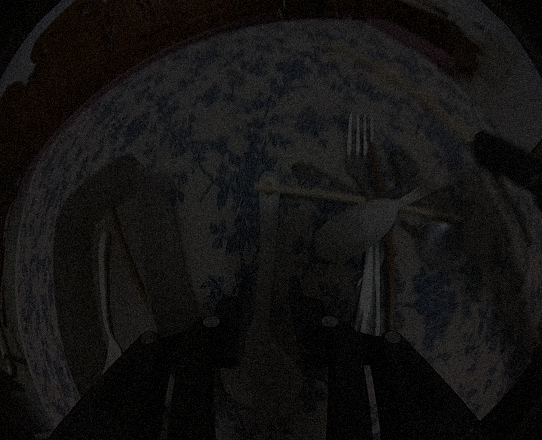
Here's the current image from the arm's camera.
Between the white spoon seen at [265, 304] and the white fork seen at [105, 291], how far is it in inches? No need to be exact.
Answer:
6
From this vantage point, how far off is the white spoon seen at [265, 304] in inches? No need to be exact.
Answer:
5
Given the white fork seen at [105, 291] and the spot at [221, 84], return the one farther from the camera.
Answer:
spot at [221, 84]
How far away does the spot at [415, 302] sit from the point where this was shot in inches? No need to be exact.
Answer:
5
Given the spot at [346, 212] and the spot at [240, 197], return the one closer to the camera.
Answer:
spot at [346, 212]
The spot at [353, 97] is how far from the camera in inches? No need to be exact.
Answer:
8
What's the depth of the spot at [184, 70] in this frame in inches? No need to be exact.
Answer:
10
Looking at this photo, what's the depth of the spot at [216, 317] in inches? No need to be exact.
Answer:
3
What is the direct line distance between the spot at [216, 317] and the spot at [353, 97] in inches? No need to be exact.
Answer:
10
